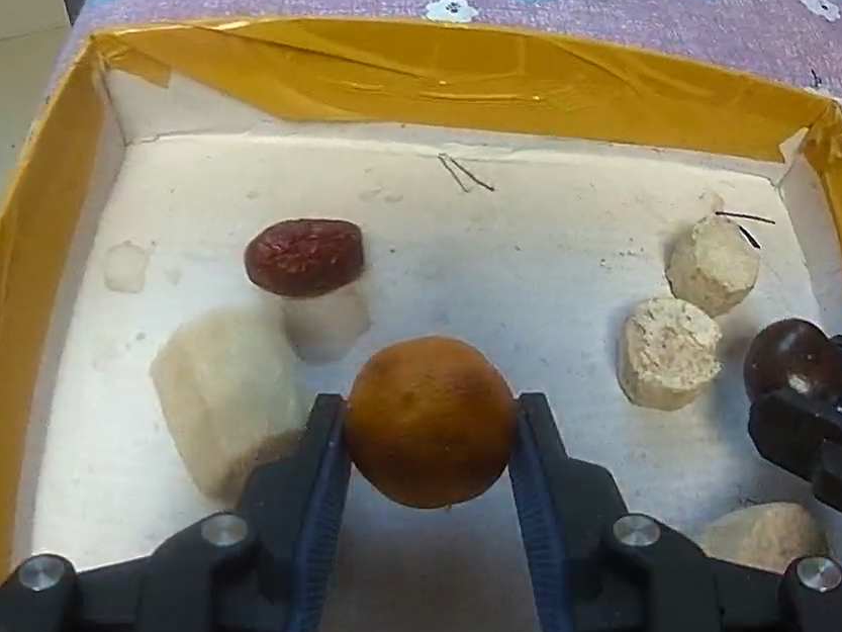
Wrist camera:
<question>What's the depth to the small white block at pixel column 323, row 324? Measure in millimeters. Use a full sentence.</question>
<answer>Measured from the camera, the small white block at pixel column 323, row 324 is 154 mm away.</answer>
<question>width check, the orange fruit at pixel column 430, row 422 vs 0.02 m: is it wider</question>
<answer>Yes.</answer>
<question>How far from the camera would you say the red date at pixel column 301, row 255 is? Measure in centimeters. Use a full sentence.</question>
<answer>The red date at pixel column 301, row 255 sits 14.7 cm from the camera.</answer>
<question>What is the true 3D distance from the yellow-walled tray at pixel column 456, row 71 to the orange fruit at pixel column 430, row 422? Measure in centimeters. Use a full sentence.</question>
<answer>The actual distance between the yellow-walled tray at pixel column 456, row 71 and the orange fruit at pixel column 430, row 422 is close to 10.1 cm.</answer>
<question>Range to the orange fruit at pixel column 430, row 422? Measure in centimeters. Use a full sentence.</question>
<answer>Looking through the camera, the orange fruit at pixel column 430, row 422 is about 10.1 cm away.</answer>
